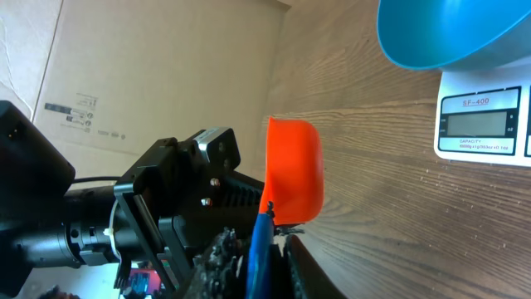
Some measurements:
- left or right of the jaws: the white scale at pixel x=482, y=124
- The answer is right.
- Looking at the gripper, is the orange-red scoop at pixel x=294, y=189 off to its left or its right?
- I'd say right.
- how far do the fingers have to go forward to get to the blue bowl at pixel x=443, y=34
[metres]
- The blue bowl at pixel x=443, y=34 is 0.22 m ahead.
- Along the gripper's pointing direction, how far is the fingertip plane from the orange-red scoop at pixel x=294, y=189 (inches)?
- Approximately 2 in.
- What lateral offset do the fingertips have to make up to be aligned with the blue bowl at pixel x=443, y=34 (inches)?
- 7 in right or so.
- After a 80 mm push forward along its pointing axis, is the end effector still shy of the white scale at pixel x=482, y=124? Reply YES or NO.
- YES.
